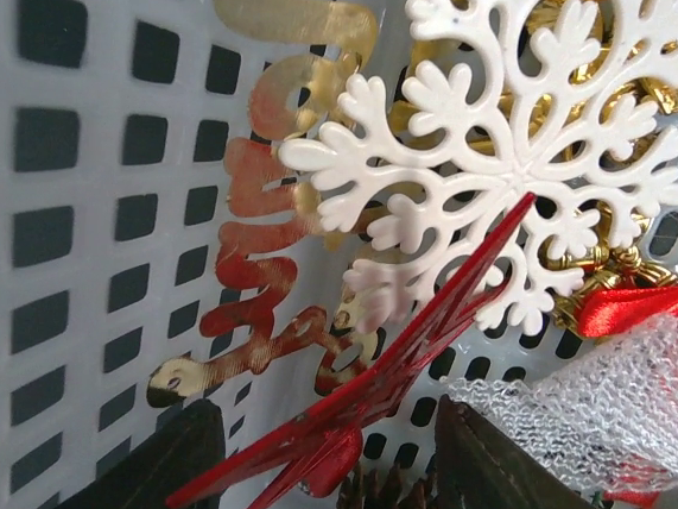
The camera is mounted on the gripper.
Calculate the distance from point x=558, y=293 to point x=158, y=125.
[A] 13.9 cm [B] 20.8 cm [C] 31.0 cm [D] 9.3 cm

[D]

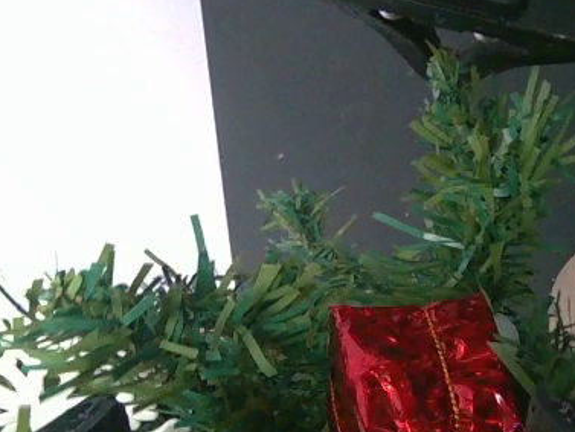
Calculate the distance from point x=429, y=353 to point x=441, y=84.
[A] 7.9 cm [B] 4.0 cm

[A]

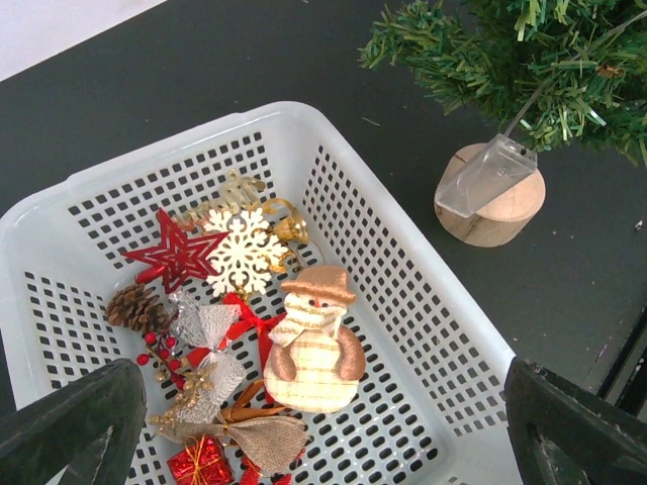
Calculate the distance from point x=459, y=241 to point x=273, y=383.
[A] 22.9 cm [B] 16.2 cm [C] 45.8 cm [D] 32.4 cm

[A]

